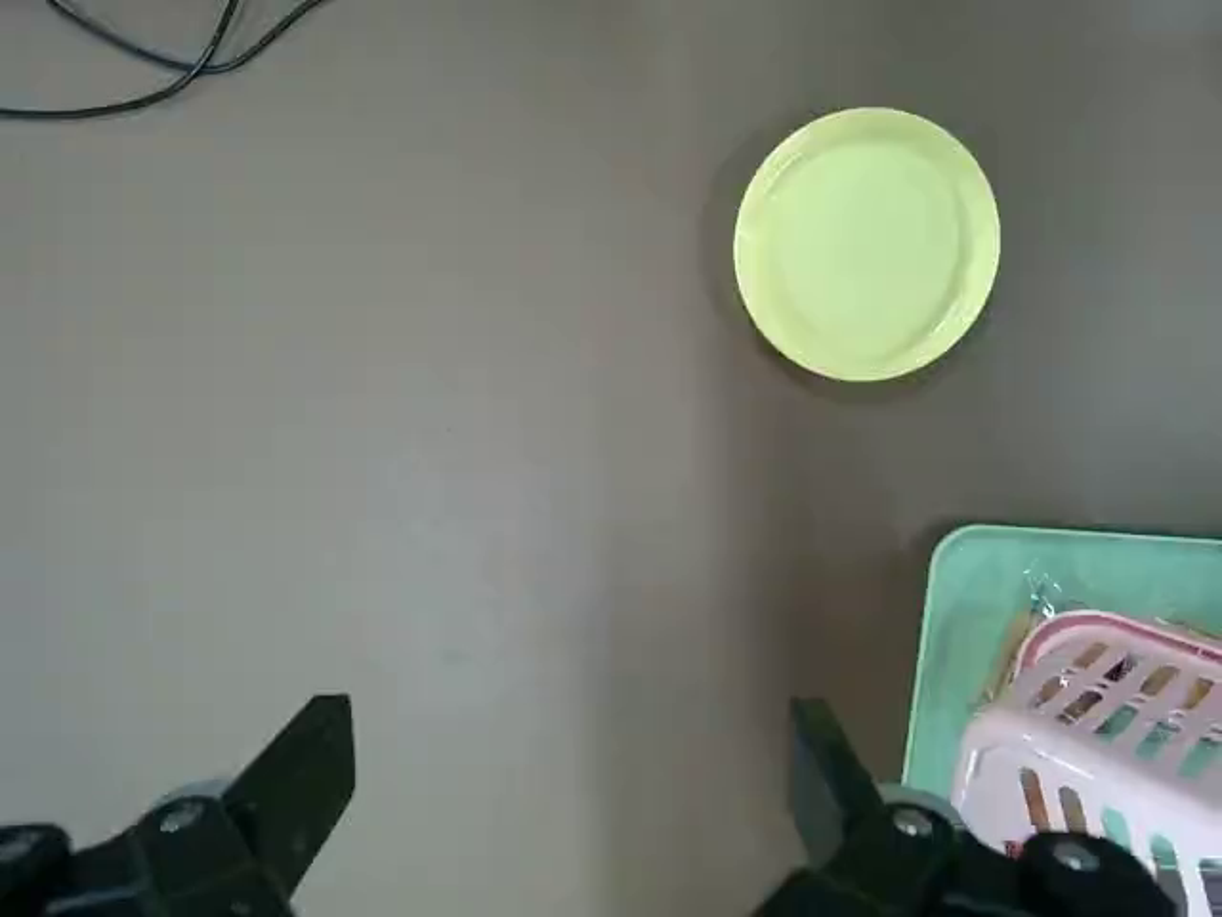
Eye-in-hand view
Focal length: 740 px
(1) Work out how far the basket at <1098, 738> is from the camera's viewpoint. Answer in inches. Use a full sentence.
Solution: Measured from the camera, the basket at <1098, 738> is 12.4 in away.
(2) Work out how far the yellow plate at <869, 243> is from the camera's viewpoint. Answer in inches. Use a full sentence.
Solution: Measured from the camera, the yellow plate at <869, 243> is 20.8 in away.
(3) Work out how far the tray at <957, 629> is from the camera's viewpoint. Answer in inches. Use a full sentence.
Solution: Measured from the camera, the tray at <957, 629> is 22.2 in away.
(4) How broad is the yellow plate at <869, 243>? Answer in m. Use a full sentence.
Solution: Side to side, the width of the yellow plate at <869, 243> is about 0.186 m.
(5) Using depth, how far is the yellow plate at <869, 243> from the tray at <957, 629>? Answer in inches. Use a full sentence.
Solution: Between the yellow plate at <869, 243> and the tray at <957, 629>, the distance is 11.7 in.
